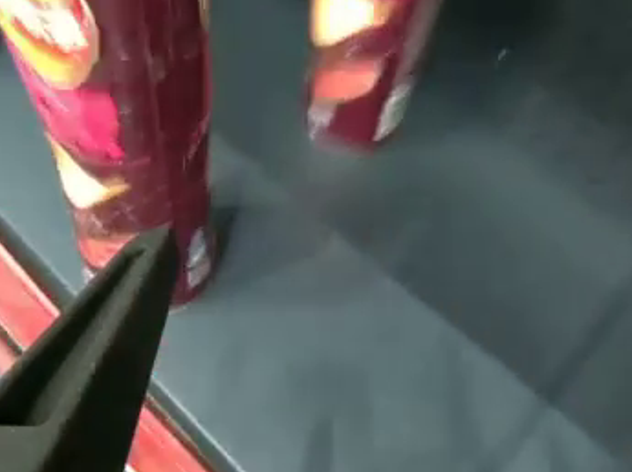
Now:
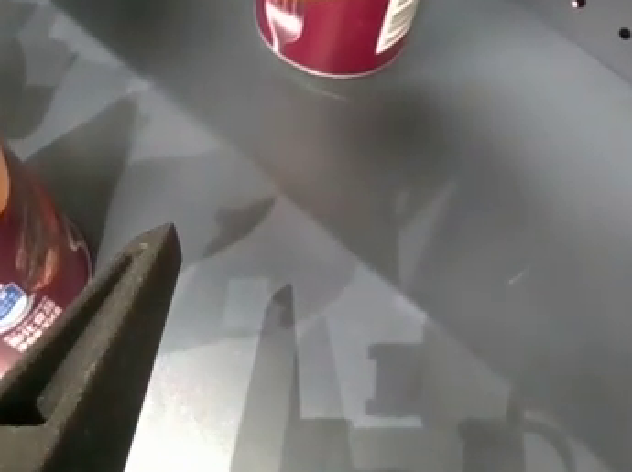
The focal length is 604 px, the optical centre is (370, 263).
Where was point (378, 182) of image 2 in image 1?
[376, 216]
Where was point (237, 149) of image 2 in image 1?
[284, 192]
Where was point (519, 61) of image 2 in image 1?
[474, 151]
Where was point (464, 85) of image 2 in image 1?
[436, 163]
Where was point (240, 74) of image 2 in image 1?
[288, 149]
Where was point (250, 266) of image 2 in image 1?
[291, 258]
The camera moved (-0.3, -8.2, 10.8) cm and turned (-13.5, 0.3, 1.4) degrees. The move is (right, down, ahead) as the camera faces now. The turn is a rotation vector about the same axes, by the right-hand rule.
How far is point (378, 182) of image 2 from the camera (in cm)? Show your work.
In image 1: (376, 216)
Lens distortion: small
With the camera's turn undone = (376, 216) rotated by (13.5, -0.3, -1.4) degrees = (370, 67)
Shift in y = 67 − 182 = -115 px
Pixels from centre = 67 − 263 = -196 px
Depth = (focal length × move down − pixels from centre × move ahead) / shift = (604 × (-8.2) − (-196) × 10.8) / (-115) = (-4952.8 − (-2116.8)) / (-115) = -2836 / (-115) = 24.7 cm
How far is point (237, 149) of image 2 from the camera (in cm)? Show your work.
In image 1: (284, 192)
Lens distortion: small
With the camera's turn undone = (284, 192) rotated by (13.5, -0.3, -1.4) degrees = (272, 43)
Shift in y = 43 − 149 = -106 px
Pixels from centre = 43 − 263 = -220 px
Depth = (focal length × move down − pixels from centre × move ahead) / shift = (604 × (-8.2) − (-220) × 10.8) / (-106) = (-4952.8 − (-2376)) / (-106) = -2576.8 / (-106) = 24.3 cm
